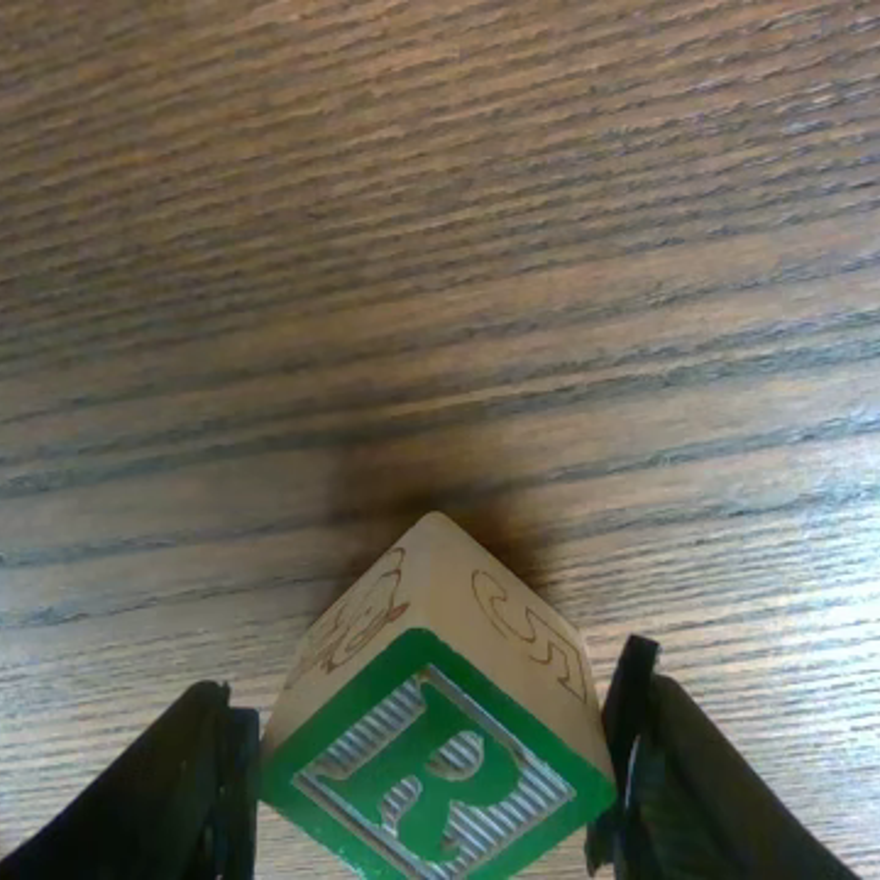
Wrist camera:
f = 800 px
How far is the cube seen at (436, 768) displaced sideways from the gripper fingers? Use cm. 0.6 right
